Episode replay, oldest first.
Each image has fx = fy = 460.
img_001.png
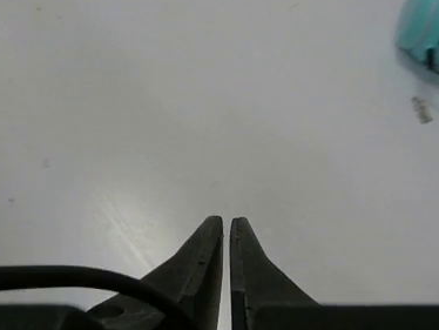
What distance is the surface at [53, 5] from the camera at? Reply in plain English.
Depth: 48.5 centimeters.
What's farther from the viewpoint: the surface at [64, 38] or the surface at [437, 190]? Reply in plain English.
The surface at [64, 38], it's more distant.
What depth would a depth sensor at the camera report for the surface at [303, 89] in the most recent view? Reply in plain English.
It's about 43.0 centimeters away.
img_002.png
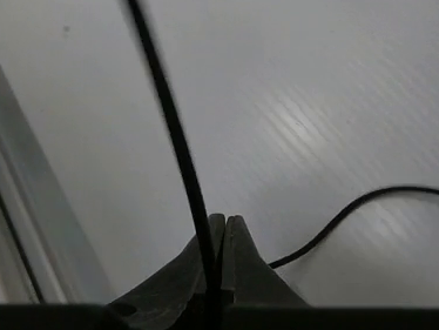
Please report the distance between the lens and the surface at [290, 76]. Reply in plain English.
19.6 centimeters or so.
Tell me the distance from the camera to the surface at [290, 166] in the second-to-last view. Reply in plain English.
38.7 centimeters, roughly.
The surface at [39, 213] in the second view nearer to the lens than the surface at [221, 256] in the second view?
No
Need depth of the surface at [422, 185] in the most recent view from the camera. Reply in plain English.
Looks like 15.9 centimeters.
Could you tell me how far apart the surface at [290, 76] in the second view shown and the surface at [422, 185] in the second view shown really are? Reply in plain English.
Estimated: 7.1 centimeters.
